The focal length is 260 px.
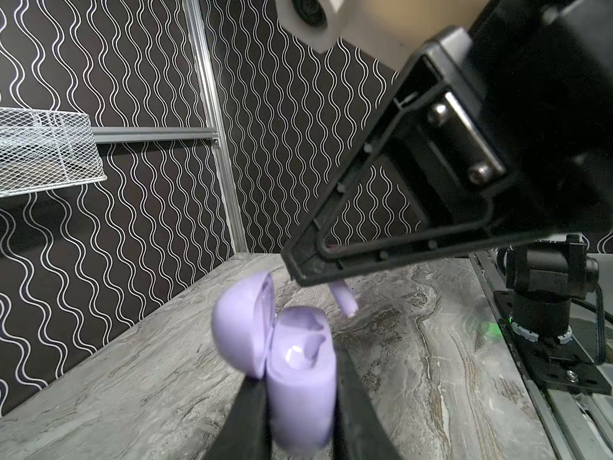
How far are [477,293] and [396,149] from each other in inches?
20.70

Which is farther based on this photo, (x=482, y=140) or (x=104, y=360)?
(x=104, y=360)

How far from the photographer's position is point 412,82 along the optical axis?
0.081 m

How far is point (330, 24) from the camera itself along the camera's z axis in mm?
105

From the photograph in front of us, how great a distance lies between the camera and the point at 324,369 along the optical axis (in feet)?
0.239

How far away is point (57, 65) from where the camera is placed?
1.599 ft

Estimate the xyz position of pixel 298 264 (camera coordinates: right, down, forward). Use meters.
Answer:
(-0.003, 0.011, 0.092)

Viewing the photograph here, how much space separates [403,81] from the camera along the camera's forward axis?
79 millimetres

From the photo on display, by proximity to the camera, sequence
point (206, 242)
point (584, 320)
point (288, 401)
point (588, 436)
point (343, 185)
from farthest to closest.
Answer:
1. point (206, 242)
2. point (584, 320)
3. point (588, 436)
4. point (343, 185)
5. point (288, 401)

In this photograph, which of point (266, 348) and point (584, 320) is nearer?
point (266, 348)

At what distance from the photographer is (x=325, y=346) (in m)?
0.079

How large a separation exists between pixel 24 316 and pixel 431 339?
27.37 inches

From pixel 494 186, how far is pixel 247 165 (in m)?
0.851

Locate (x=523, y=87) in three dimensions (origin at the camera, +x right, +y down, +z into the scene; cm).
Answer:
(5.9, -3.6, 6.8)

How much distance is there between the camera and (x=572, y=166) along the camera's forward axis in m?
0.062

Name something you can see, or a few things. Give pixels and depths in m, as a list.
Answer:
- grey marble-patterned tabletop [402,358]: 0.396 m
- lavender pebble-shaped plastic charging case [302,398]: 0.068 m
- lavender stemmed earbud [345,298]: 0.094 m

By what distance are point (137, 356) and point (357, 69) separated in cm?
75.9

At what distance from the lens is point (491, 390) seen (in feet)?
1.096
